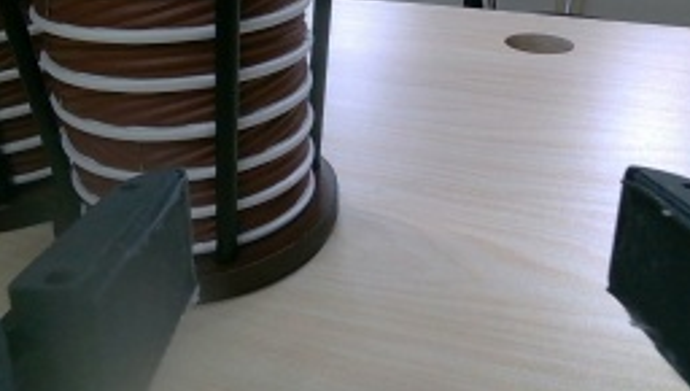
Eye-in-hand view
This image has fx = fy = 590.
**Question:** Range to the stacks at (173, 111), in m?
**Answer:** Approx. 0.169 m.

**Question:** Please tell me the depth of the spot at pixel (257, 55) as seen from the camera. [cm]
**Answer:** Approx. 17.3 cm.

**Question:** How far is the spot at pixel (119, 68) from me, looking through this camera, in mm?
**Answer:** Approx. 162 mm.

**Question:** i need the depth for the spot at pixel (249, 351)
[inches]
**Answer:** Approx. 7.0 in.

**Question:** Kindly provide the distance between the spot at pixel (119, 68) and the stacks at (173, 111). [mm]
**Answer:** Approx. 19 mm.

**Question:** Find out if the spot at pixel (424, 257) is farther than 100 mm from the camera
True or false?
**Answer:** True.

